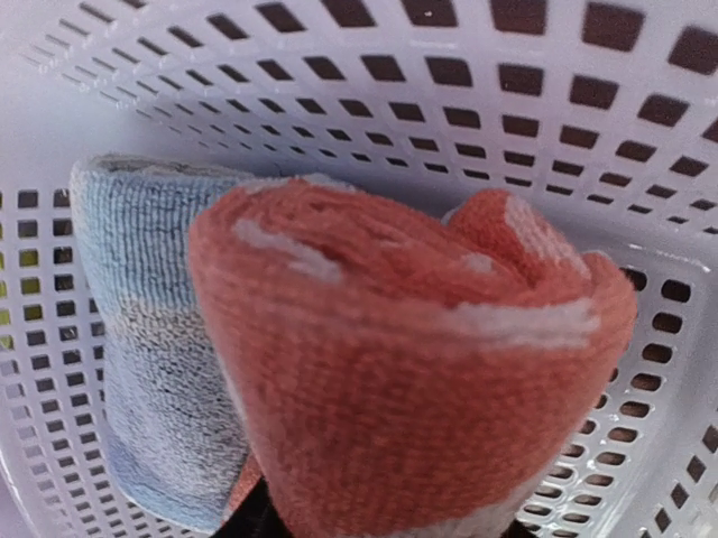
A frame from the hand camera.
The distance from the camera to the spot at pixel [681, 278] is 0.087 meters.
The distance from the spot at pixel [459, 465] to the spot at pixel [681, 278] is 0.094 meters.
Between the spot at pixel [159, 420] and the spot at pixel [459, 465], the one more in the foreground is the spot at pixel [459, 465].
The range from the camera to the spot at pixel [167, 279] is 0.080 meters.
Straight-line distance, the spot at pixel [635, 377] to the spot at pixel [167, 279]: 0.136 meters.
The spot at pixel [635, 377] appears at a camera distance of 0.096 meters.
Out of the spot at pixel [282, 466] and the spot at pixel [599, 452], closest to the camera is the spot at pixel [282, 466].
